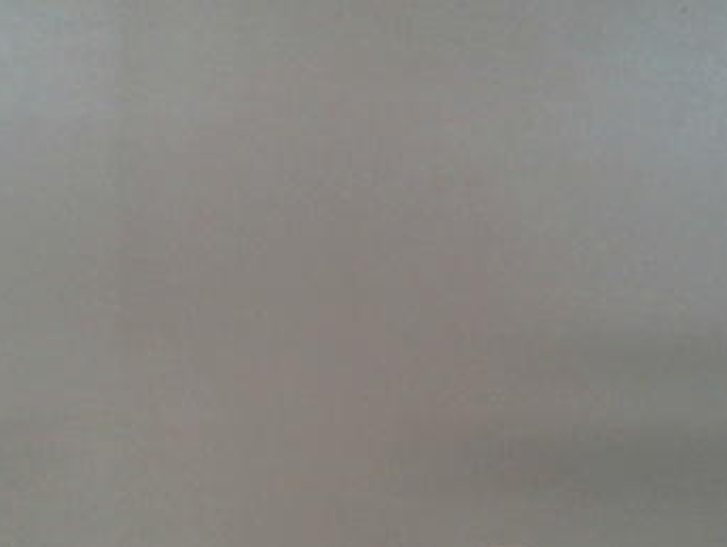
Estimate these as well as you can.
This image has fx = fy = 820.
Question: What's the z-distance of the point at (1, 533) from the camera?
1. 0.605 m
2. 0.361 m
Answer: 1.

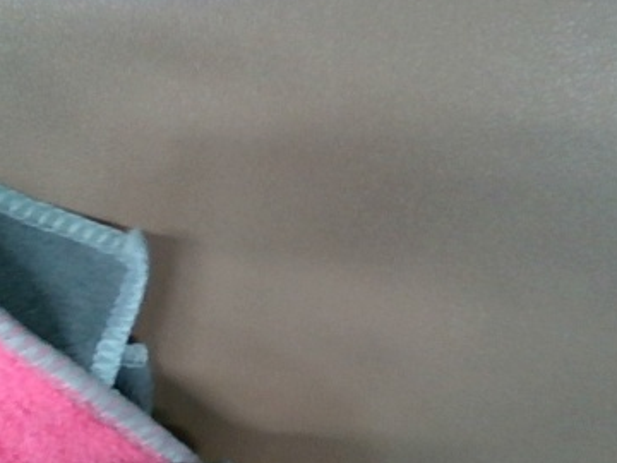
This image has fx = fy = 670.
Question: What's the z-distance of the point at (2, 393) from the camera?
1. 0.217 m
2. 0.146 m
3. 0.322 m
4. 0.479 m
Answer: 2.

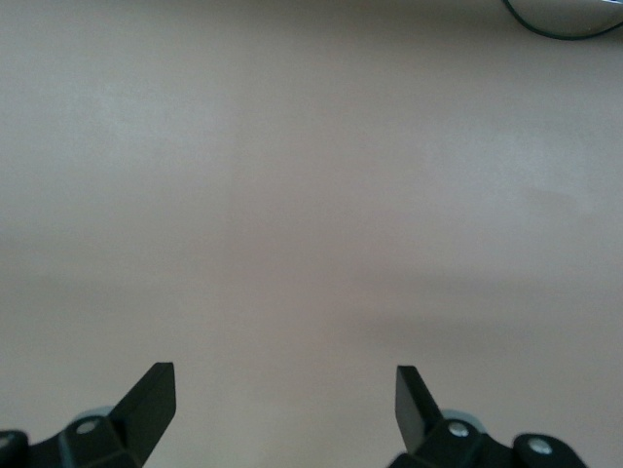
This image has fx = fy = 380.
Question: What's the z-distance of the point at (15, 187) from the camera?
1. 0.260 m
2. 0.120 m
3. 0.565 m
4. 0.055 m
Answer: 3.

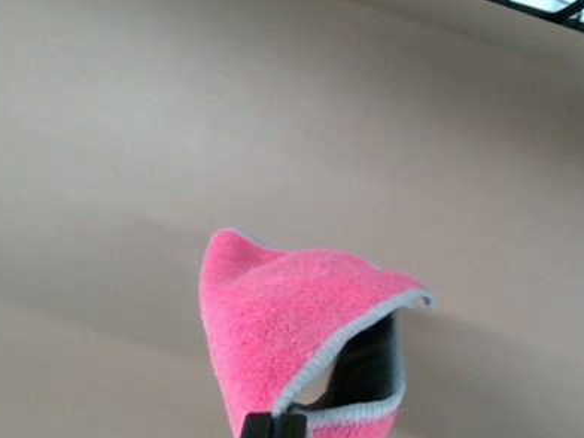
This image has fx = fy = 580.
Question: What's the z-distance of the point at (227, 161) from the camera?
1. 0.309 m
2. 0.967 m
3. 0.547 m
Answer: 3.

